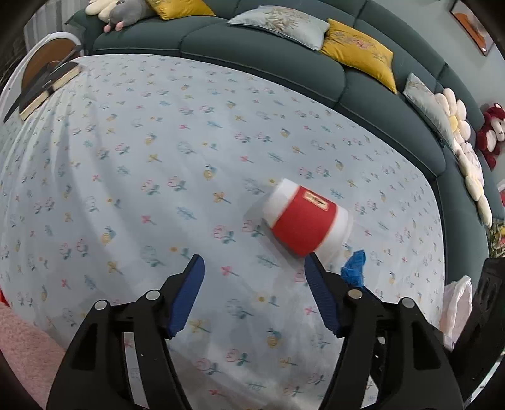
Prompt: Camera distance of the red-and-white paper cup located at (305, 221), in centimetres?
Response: 18.4 centimetres, roughly.

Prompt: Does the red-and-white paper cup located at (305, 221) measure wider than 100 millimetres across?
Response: no

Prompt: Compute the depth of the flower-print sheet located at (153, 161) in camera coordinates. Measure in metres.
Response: That's 0.212 metres.

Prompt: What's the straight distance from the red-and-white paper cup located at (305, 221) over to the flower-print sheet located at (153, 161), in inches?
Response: Best guess: 7.4 inches.

